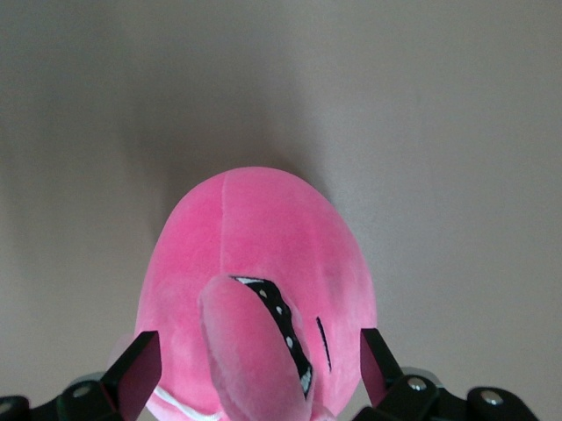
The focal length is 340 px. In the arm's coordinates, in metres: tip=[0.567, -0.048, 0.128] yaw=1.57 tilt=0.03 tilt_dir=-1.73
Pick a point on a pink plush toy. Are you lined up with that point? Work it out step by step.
Pink plush toy: pixel (258, 294)
Going straight down, the gripper lands at: (260, 335)
Gap right in the picture ≈ 0.000 m
Gap up in the picture ≈ 0.021 m
Picture right, in the arm's axes = (cos(yaw), sin(yaw)) = (cos(1.57), sin(1.57)) = (0.001, 1.000)
Picture up, in the arm's axes = (-sin(yaw), cos(yaw)) = (-1.000, 0.001)
Move = gap right × picture right + gap up × picture up = 0.000 × (0.001, 1.000) + 0.021 × (-1.000, 0.001) = (-0.021, 0.000) m
Target = tip + move = (0.567, -0.048) + (-0.021, 0.000) = (0.546, -0.048) m
Distance to move = √((-0.021)² + 0.000²) = 0.021 m
Lined up (within 0.02 m)? 0.021 ≥ 0.02, so no
